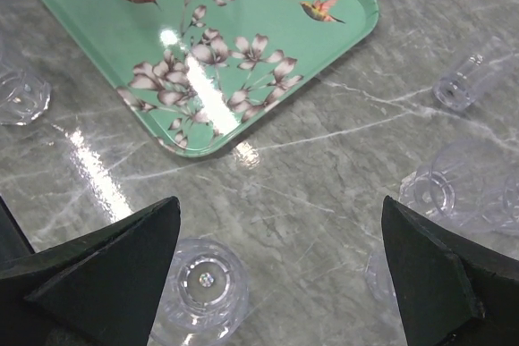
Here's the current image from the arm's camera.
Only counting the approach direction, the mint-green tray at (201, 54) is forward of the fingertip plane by twenty-seven centimetres.
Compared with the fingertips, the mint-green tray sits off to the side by ten centimetres left.
